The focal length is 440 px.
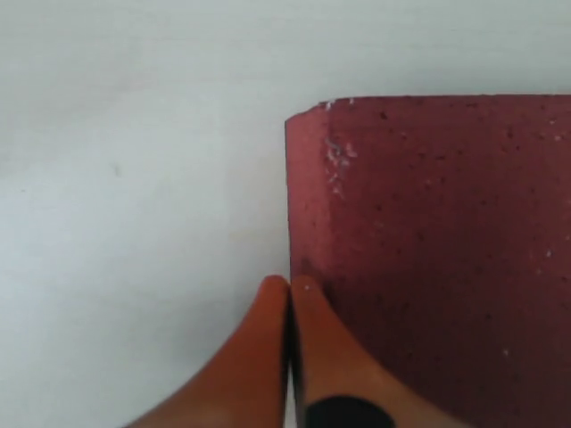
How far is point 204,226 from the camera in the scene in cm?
15.0

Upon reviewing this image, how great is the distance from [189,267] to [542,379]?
0.109 m

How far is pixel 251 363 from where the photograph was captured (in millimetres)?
76

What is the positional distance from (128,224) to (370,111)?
0.281 ft

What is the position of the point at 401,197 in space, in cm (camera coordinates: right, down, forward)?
(3.0, 0.1, 11.1)

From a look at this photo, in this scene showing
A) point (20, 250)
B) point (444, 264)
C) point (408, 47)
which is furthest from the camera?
point (408, 47)

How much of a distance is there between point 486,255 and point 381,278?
29 millimetres

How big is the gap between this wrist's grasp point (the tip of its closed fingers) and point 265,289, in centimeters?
1.7

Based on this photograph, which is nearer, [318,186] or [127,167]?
[318,186]

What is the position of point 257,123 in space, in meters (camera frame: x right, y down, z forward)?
(-0.009, -0.025, 0.153)

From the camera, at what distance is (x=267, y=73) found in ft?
0.505

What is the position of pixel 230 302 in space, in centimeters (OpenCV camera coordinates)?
(-1.9, 3.8, 15.3)

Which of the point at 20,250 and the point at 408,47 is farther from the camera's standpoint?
the point at 408,47

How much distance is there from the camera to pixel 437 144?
0.113 meters

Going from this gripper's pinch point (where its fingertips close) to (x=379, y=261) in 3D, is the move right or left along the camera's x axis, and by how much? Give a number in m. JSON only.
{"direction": "right", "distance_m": 0.022}

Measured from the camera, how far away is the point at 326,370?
0.073 metres

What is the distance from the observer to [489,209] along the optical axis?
0.115 meters

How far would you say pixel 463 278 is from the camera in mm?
114

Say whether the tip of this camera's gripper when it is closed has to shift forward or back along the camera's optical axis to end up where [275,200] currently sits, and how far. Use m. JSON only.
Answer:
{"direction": "forward", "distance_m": 0.036}

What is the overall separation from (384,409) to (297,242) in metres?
0.082

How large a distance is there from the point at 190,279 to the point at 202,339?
0.021m

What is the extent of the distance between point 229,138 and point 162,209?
0.108 feet

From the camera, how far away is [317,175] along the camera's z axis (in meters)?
0.116

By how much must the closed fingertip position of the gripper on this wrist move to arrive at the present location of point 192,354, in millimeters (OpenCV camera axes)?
(-33, 23, 30)

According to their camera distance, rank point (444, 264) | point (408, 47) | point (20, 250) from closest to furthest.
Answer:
1. point (444, 264)
2. point (20, 250)
3. point (408, 47)

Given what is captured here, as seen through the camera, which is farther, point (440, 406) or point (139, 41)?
point (139, 41)

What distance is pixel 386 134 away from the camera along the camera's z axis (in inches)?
4.35
